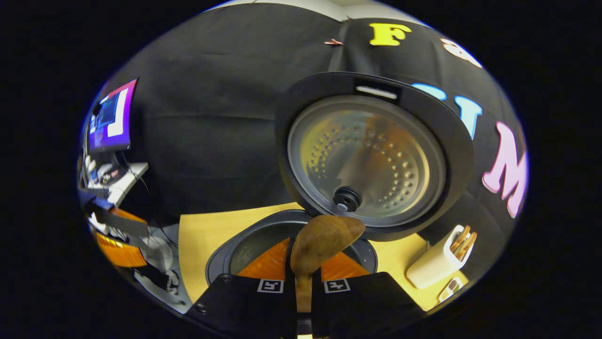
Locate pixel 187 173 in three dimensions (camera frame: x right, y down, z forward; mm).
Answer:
(-669, 7, 691)

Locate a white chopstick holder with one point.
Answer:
(439, 261)

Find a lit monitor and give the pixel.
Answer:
(111, 117)

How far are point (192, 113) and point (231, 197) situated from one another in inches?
26.60

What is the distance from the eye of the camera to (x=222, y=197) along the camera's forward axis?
91.8 cm

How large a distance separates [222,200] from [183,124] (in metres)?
0.63

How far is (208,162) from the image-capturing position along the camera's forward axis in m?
0.75

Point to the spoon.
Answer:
[324, 238]

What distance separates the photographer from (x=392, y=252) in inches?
13.59

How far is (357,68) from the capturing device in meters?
0.57

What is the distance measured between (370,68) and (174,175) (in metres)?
1.25

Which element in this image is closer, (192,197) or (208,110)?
(208,110)

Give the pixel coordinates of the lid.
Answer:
[371,155]

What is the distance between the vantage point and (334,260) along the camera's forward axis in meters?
0.09

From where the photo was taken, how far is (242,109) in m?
0.72

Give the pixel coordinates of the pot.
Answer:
(254, 244)

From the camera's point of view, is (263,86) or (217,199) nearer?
(263,86)

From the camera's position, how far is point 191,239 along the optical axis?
0.34 m

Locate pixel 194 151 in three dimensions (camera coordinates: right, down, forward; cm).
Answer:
(-59.4, -13.3, 66.2)

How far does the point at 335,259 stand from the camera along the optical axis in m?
0.09

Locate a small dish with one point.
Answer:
(449, 286)

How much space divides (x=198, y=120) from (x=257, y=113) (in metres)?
0.35

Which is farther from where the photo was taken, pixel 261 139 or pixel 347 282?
pixel 261 139
